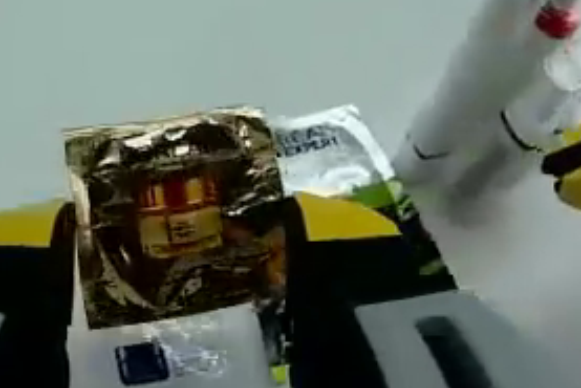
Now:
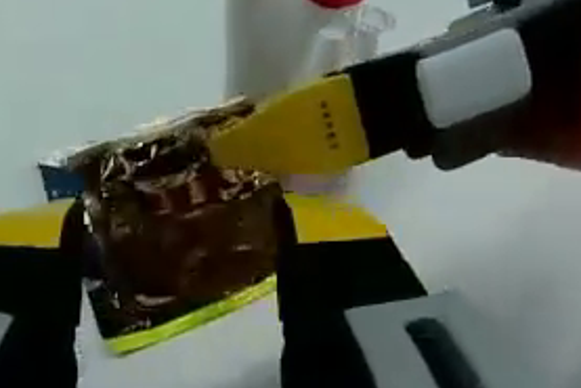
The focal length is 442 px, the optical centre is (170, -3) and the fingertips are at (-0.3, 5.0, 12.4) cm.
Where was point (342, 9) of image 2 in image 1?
[564, 41]
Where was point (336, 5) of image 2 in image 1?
[557, 34]
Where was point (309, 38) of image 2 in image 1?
[532, 68]
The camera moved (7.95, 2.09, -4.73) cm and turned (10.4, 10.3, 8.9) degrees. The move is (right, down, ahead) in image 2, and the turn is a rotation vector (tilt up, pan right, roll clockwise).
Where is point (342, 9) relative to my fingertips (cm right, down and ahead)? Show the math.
In image 1: (564, 41)
Lens distortion: too large to triangulate
Estimated depth ≈ 24.8 cm
Right of the camera ≈ 10.2 cm
Down from the camera ≈ 0.7 cm
Offset = (right, down, depth) − fingertips = (10.2, 0.7, 24.8) − (-0.3, 5.0, 12.4) = (10.5, -4.3, 12.4) cm
If I closed now, would that point be between the fingertips? no
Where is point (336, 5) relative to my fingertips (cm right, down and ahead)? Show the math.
In image 1: (557, 34)
Lens distortion: too large to triangulate
Estimated depth ≈ 24.8 cm
Right of the camera ≈ 9.8 cm
Down from the camera ≈ 0.4 cm
Offset = (right, down, depth) − fingertips = (9.8, 0.4, 24.8) − (-0.3, 5.0, 12.4) = (10.1, -4.6, 12.4) cm
If I closed now, would that point be between the fingertips? no
